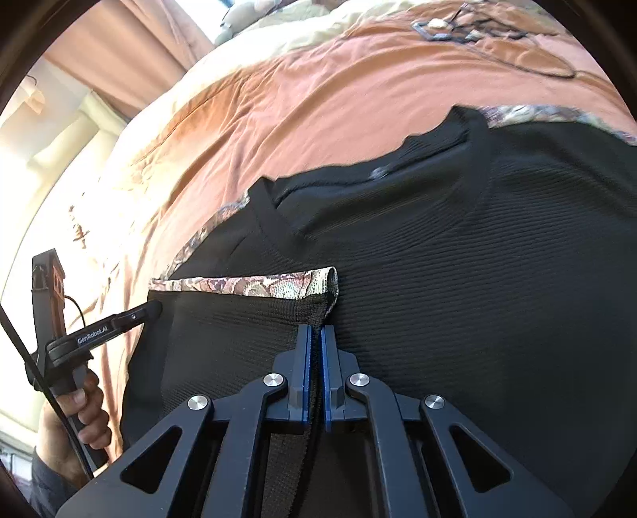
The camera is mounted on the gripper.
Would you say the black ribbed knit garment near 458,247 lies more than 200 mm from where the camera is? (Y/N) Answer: N.
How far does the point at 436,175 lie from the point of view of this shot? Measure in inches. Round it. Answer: ~5 in.
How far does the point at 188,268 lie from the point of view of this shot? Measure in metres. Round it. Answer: ~0.22 m.
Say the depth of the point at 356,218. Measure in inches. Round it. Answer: ~6 in.
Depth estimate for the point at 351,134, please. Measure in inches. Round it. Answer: ~7 in.
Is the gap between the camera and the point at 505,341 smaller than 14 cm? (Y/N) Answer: Y.
